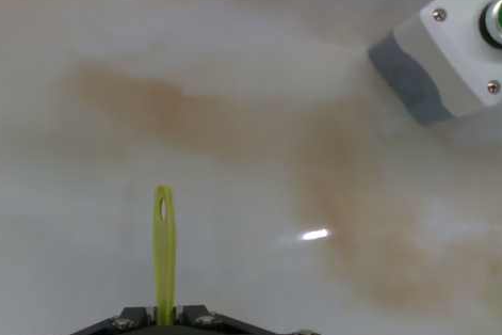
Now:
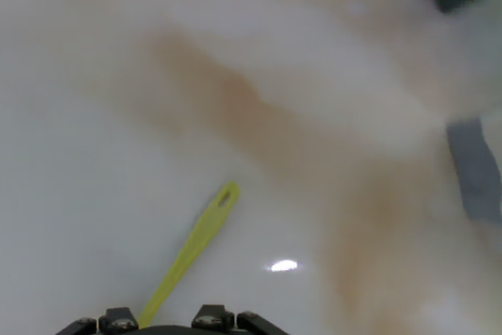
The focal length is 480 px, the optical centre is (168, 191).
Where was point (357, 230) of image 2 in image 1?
[326, 180]
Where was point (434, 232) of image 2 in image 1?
[398, 153]
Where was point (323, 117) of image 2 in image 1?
[252, 89]
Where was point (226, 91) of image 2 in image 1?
[153, 99]
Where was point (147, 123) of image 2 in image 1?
[93, 156]
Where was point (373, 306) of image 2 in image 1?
[371, 245]
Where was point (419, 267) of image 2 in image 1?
[398, 191]
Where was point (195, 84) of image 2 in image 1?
[123, 105]
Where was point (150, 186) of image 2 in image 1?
[118, 213]
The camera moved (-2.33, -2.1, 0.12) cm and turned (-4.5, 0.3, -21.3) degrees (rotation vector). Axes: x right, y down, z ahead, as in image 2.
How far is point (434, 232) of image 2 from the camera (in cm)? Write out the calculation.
Same point in image 1: (398, 153)
Lens distortion: small
Without the rotation = (398, 153) rotated by (4.5, -0.3, 21.3) degrees = (400, 202)
Parallax in x = 400 − 434 = -34 px
Pixels from centre = 400 − 168 = 232 px
Depth = (focal length × move right − pixels from centre × move ahead) ÷ parallax = (480 × (-2.33) − 232 × 0.12) ÷ (-34) = (-1118.4 − 27.84) ÷ (-34) = -1146.24 ÷ (-34) = 33.7 cm
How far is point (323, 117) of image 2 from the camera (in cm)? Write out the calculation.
Same point in image 1: (252, 89)
Lens distortion: small
Without the rotation = (252, 89) rotated by (4.5, -0.3, 21.3) degrees = (290, 88)
Parallax in x = 290 − 323 = -33 px
Pixels from centre = 290 − 168 = 122 px
Depth = (focal length × move right − pixels from centre × move ahead) ÷ parallax = (480 × (-2.33) − 122 × 0.12) ÷ (-33) = (-1118.4 − 14.64) ÷ (-33) = -1133.04 ÷ (-33) = 34.3 cm
